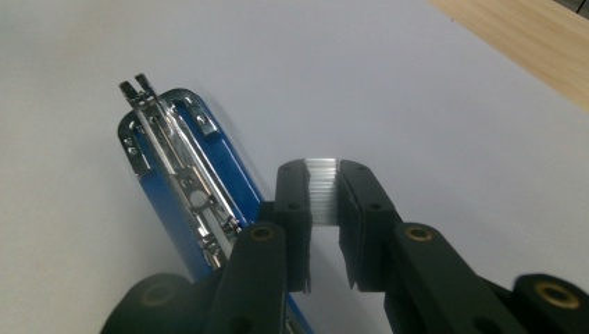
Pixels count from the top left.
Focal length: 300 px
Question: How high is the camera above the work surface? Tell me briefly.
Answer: The camera is at 16.3 cm.

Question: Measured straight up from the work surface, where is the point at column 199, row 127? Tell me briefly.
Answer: It's 1.6 cm up.

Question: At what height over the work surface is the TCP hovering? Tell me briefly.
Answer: The drop is 5.8 cm.

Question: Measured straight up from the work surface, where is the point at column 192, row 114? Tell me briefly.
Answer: It's 1.7 cm up.

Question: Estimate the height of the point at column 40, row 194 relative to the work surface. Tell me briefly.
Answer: It's 0.0 cm up.

